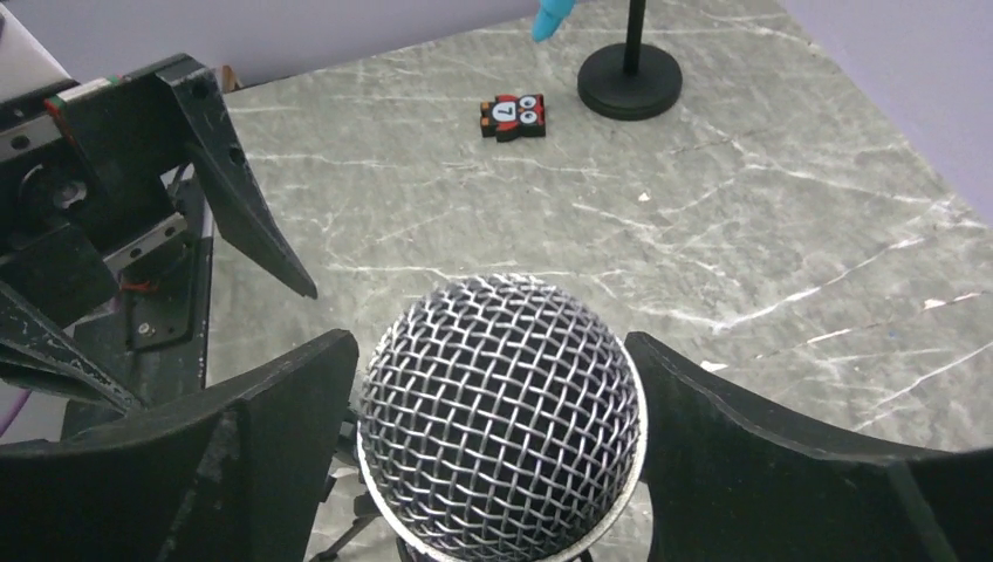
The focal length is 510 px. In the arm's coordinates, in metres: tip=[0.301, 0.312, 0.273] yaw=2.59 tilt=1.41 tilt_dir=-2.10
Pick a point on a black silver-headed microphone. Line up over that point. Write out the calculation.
Black silver-headed microphone: pixel (505, 415)
Going straight down, the gripper lands at: (535, 488)
Gap right in the picture ≈ 0.010 m, after correcting for the viewing angle (in raw pixels, the point is left of the landing spot)
Gap up in the picture ≈ -0.033 m, after correcting for the viewing angle (in raw pixels, the point is above the landing spot)
Picture right, in the arm's axes = (cos(yaw), sin(yaw)) = (cos(2.59), sin(2.59)) = (-0.852, 0.524)
Picture up, in the arm's axes = (-sin(yaw), cos(yaw)) = (-0.524, -0.852)
Move = gap right × picture right + gap up × picture up = 0.010 × (-0.852, 0.524) + (-0.033) × (-0.524, -0.852) = (0.009, 0.033) m
Target = tip + move = (0.301, 0.312) + (0.009, 0.033) = (0.310, 0.345) m
Distance to move = √(0.009² + 0.033²) = 0.034 m
Already lined up (within 0.02 m)? 0.034 ≥ 0.02, so no
